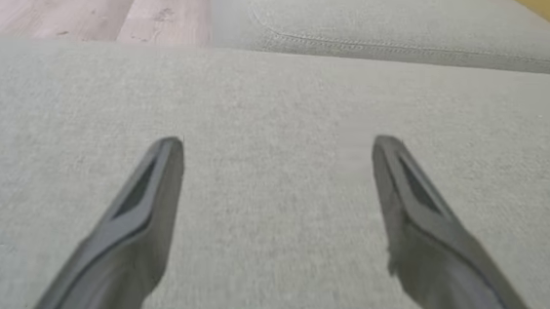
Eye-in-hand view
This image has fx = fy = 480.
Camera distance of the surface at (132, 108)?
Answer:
30.7 centimeters, roughly.
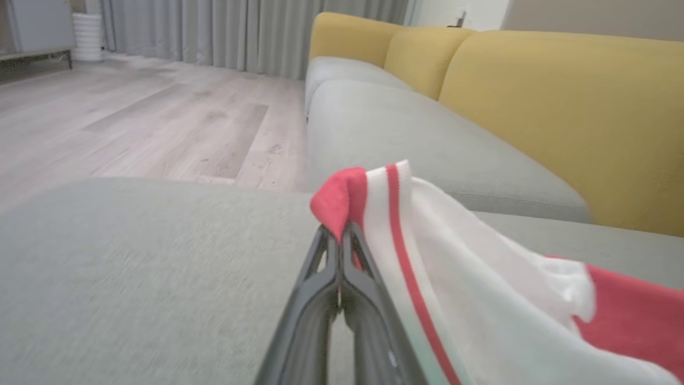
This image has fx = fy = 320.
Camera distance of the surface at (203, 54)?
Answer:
327.9 centimeters, roughly.
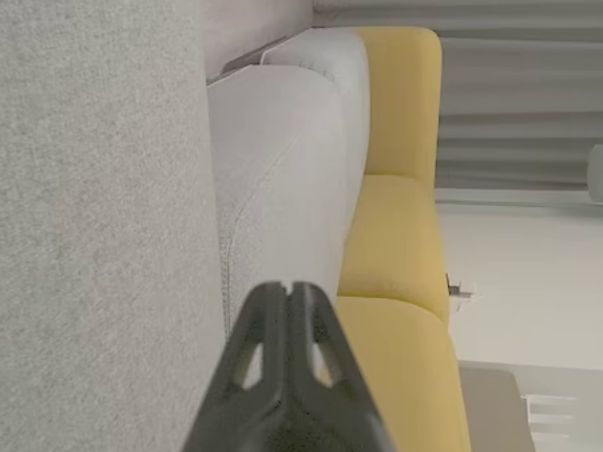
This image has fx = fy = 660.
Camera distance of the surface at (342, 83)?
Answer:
179.4 centimeters, roughly.
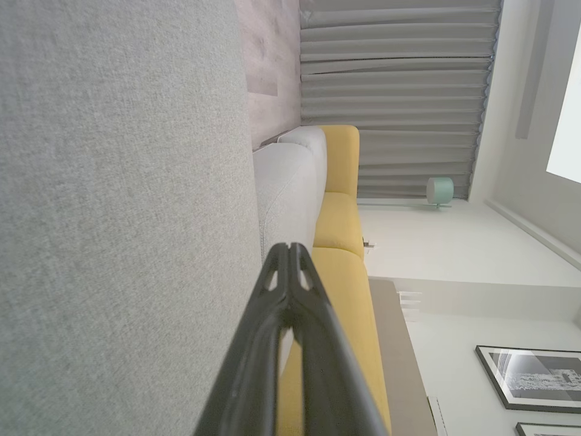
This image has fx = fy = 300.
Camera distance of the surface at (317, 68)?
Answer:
338.6 centimeters, roughly.
